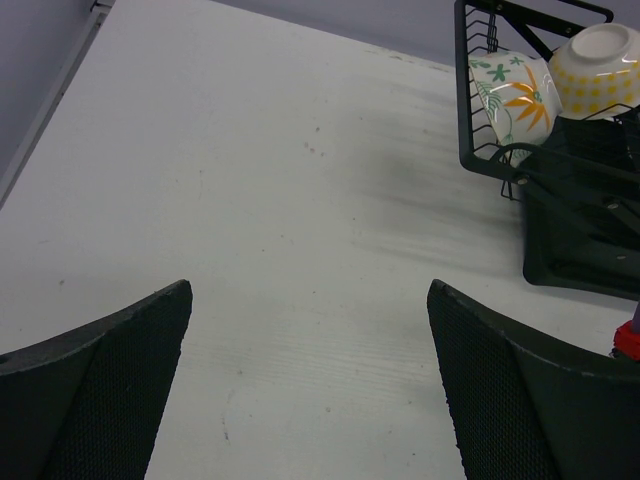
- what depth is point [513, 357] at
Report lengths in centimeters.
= 7.8
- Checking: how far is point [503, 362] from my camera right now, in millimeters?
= 81
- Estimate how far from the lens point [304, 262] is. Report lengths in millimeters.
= 429
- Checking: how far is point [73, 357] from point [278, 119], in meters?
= 0.460
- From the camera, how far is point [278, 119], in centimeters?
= 50.6
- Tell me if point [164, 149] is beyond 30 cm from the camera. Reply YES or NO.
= YES
